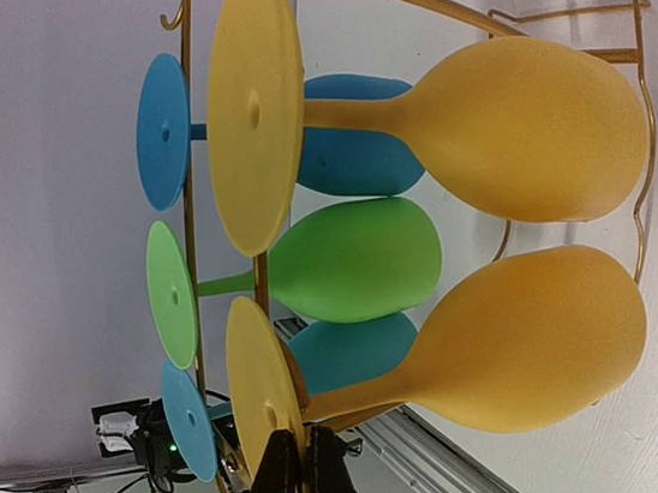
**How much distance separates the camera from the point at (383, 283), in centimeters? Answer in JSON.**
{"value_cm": 25}

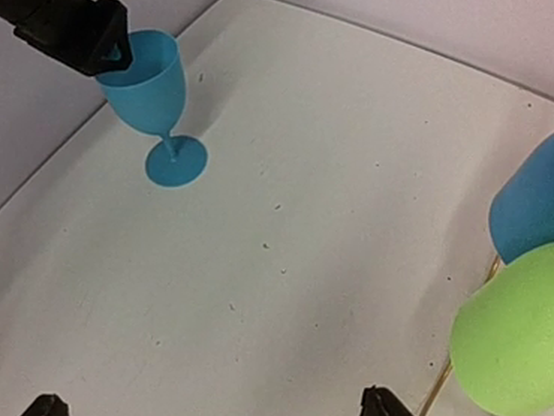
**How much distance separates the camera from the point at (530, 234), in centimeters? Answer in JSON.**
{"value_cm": 27}

